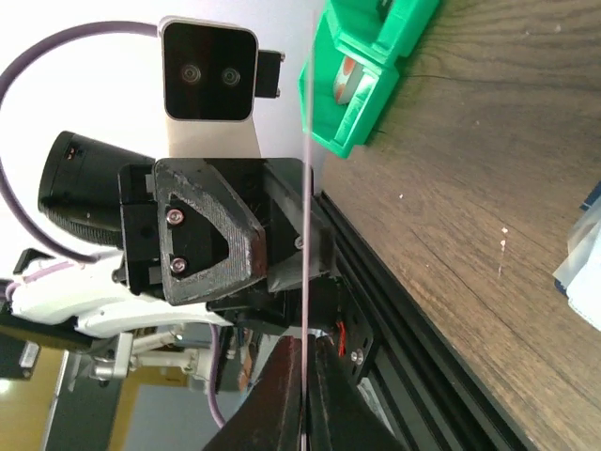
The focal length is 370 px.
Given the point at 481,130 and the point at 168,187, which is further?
the point at 481,130

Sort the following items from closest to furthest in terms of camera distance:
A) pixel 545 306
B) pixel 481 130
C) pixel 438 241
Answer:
1. pixel 545 306
2. pixel 481 130
3. pixel 438 241

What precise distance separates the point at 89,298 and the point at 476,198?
0.368m

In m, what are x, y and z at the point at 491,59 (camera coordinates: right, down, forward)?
(0.148, -0.127, 0.278)

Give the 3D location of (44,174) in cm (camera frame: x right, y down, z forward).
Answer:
(-15.0, -3.0, 21.5)

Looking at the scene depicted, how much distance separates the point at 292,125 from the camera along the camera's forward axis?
658 millimetres

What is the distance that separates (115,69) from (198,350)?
1059 millimetres

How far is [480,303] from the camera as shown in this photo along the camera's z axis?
0.810 ft

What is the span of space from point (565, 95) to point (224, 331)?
1241 millimetres

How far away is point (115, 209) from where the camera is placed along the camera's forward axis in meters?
0.231

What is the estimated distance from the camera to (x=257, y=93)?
0.608 ft

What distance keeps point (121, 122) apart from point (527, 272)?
24.19 inches

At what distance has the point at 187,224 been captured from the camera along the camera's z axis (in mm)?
157

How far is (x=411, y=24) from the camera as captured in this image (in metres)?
0.359

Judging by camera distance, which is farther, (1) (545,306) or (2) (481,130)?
(2) (481,130)

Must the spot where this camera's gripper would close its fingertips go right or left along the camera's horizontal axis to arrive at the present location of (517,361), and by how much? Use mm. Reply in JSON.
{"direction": "right", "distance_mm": 126}

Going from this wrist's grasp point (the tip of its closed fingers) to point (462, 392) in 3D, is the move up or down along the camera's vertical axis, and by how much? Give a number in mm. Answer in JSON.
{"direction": "down", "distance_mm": 81}

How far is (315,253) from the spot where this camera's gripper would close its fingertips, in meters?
0.036

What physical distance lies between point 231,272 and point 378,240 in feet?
0.981

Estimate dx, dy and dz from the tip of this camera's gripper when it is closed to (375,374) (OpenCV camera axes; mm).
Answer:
(73, 110, 260)

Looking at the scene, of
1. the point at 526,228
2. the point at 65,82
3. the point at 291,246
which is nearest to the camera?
the point at 291,246

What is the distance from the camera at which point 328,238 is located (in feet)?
0.391

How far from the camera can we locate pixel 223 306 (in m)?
0.375

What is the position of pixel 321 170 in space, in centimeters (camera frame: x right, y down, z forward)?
(4.3, -10.4, 69.3)

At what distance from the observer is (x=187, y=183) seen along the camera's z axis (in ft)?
0.457

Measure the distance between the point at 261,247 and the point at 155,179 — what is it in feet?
0.249
